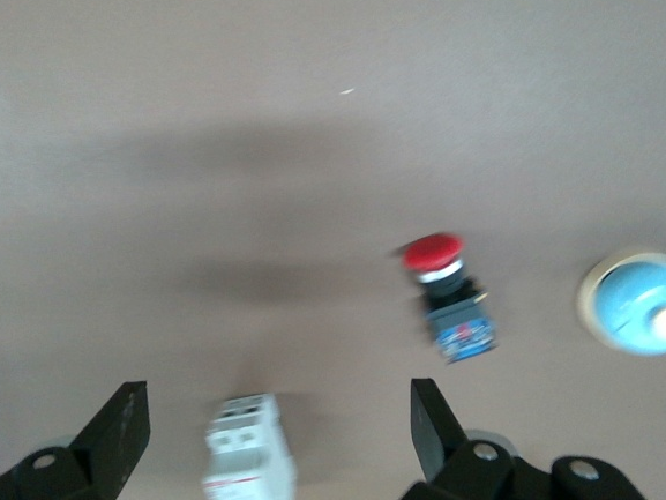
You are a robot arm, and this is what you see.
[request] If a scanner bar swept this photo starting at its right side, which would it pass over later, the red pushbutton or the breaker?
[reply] the breaker
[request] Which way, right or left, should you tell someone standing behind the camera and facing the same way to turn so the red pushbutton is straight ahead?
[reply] right
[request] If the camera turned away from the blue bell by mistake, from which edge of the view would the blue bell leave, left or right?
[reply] right
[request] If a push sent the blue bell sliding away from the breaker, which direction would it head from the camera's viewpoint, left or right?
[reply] right
